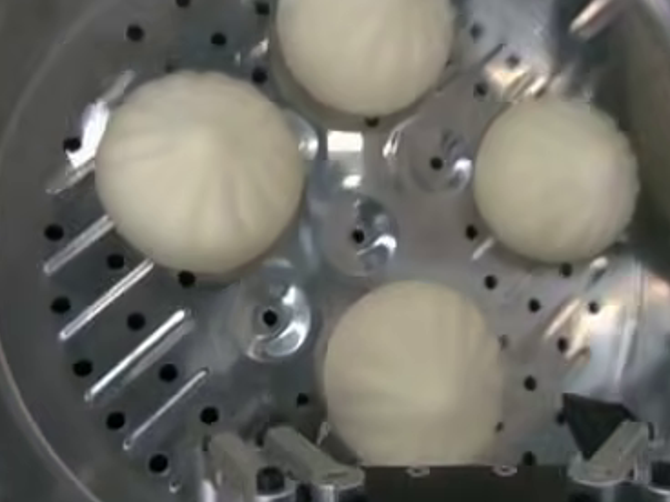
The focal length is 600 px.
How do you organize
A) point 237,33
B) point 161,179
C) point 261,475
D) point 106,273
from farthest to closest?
point 237,33
point 106,273
point 161,179
point 261,475

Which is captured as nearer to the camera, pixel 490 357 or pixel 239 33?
pixel 490 357

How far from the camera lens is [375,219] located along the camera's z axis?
261mm

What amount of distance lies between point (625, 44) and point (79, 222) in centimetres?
23.6

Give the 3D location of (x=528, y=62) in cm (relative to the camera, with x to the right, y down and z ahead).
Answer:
(9.2, -8.9, 27.7)

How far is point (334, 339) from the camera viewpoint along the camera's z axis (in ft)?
0.807

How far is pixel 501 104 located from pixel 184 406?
19.1 centimetres

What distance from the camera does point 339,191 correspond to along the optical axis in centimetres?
26.2

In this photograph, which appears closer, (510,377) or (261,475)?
(261,475)

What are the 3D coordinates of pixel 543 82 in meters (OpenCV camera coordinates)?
(0.099, -0.080, 0.275)

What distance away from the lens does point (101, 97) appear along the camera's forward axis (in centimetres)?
25.8

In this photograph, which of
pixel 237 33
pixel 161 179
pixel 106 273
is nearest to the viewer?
pixel 161 179

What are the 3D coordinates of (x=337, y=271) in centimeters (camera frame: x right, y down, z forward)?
(0.2, 0.9, 25.5)

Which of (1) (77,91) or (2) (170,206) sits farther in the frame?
(1) (77,91)

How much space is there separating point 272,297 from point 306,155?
0.063 meters

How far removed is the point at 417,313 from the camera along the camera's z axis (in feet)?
0.777

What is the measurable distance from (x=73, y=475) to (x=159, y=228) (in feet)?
0.303

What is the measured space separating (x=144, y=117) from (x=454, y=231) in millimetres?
132

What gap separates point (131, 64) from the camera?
0.866ft

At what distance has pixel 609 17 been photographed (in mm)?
248

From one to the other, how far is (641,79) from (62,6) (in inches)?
9.33

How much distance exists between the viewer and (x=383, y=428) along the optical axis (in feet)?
0.757

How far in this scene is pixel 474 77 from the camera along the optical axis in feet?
0.914
